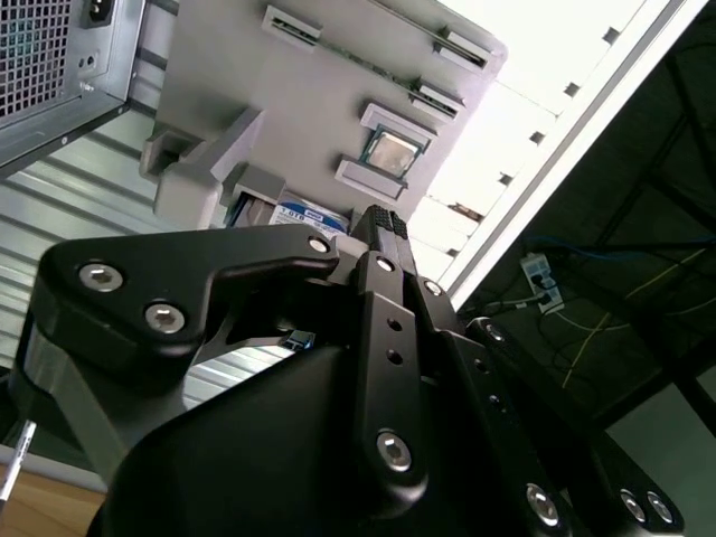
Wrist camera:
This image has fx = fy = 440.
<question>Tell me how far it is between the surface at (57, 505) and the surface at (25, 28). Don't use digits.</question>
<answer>forty-two inches</answer>
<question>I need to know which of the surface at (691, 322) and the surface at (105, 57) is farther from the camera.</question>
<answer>the surface at (691, 322)</answer>
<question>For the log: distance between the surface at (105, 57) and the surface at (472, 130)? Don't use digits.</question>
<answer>eleven inches</answer>
